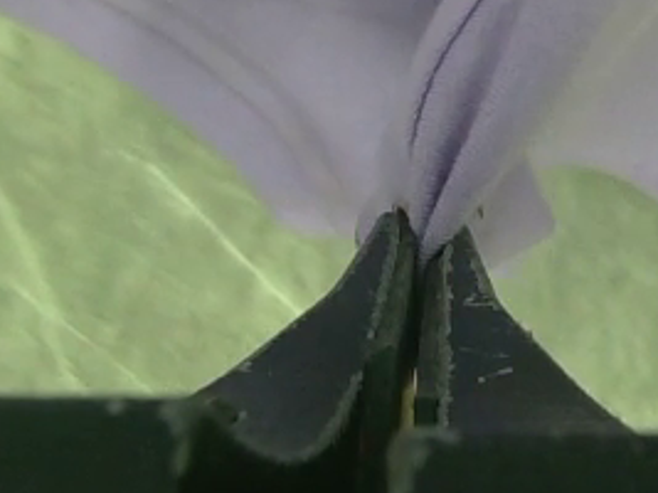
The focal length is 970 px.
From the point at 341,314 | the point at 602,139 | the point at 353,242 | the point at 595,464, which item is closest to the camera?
the point at 595,464

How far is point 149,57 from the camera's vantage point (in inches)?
9.17

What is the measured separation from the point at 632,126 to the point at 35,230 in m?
0.15

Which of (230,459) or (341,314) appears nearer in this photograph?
(230,459)

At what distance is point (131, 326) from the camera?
0.910ft

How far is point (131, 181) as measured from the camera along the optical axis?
252 mm

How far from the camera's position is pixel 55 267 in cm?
26.8

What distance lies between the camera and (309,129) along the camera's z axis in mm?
239

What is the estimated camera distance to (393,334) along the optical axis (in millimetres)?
100

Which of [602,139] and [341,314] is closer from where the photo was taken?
[341,314]

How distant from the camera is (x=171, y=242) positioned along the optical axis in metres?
0.26

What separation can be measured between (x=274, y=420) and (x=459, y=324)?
3.0 cm

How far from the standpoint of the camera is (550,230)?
0.818 feet

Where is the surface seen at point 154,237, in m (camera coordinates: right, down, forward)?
(-0.044, -0.003, 0.261)

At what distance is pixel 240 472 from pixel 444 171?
0.11 meters

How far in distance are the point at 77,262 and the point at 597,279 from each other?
5.43 inches

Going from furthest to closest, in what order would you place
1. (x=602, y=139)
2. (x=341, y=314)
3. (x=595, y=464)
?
(x=602, y=139)
(x=341, y=314)
(x=595, y=464)

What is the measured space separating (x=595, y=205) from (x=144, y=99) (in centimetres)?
11.6

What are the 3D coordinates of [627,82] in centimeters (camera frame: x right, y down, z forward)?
(6.9, -3.8, 21.6)

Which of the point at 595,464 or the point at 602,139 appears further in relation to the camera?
the point at 602,139

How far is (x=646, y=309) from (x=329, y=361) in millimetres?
190

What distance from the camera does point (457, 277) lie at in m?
0.12

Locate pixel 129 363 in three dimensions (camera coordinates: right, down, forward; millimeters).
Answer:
(-54, 32, 285)
